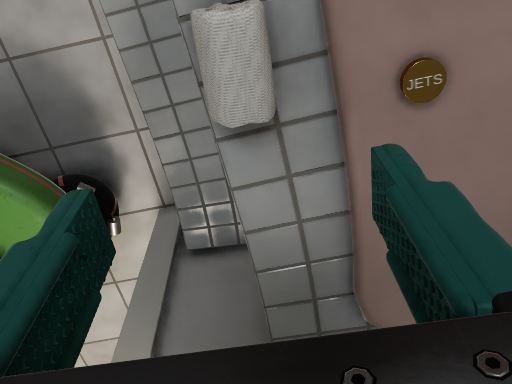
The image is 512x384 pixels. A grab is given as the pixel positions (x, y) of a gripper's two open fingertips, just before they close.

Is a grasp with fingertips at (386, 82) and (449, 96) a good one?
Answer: Yes

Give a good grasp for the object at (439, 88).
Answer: [[397, 108], [446, 48]]

